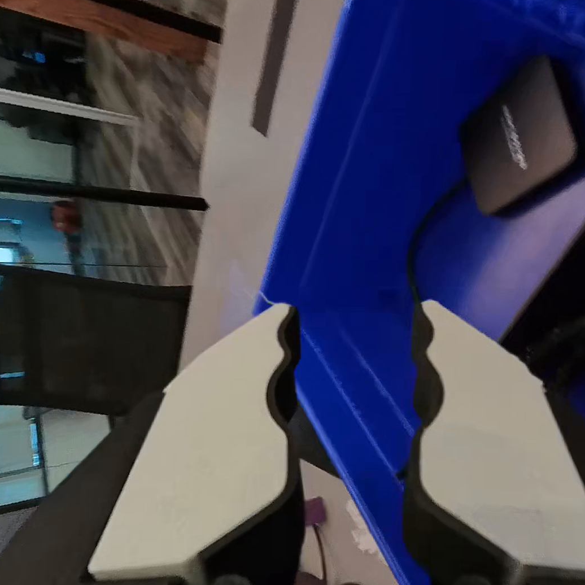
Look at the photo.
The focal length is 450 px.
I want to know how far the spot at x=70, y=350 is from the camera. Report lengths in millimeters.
1176 millimeters
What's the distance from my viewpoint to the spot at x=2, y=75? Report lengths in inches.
210.7 inches
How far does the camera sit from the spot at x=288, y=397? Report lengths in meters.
0.103 meters
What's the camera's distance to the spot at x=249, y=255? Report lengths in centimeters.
58.0 centimeters
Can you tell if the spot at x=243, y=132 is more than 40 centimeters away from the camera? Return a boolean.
True
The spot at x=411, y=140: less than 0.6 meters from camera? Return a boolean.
True
